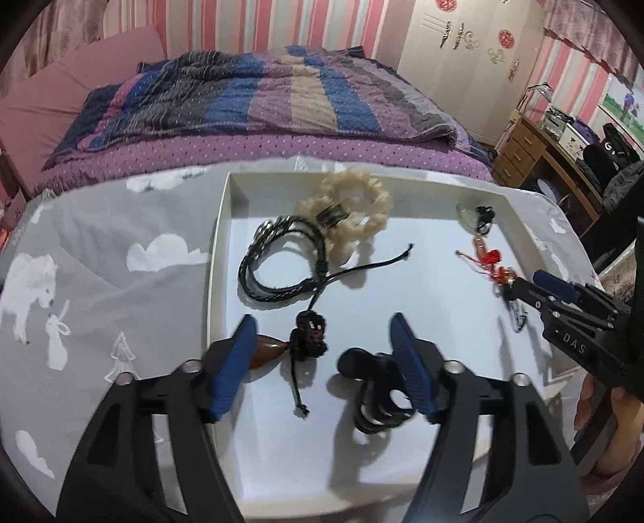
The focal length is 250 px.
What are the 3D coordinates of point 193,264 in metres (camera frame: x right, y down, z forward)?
(-0.097, 0.006, 0.172)

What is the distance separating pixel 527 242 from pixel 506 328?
117 mm

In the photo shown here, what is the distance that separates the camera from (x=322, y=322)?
0.145 meters

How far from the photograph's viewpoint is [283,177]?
0.199m

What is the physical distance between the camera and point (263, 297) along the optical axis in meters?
0.164

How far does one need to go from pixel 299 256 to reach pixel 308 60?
1.791 meters

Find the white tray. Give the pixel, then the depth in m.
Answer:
[226,250], 0.174 m

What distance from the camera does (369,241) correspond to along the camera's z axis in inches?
8.30

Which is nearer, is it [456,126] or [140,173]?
[140,173]

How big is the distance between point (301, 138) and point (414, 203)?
2.144 ft

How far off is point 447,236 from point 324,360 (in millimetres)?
175

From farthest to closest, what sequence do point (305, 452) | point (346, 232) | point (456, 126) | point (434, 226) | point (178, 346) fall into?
point (456, 126) > point (434, 226) > point (346, 232) > point (178, 346) > point (305, 452)

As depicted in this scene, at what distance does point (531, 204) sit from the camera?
1.064ft

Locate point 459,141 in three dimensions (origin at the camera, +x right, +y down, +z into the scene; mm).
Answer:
(616, -516, 902)

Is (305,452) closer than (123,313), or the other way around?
(305,452)

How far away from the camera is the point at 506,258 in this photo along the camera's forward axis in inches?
9.24

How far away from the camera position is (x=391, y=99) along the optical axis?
1017 millimetres

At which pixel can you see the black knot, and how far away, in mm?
(309, 336), 136 mm

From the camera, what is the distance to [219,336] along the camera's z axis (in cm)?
13.6
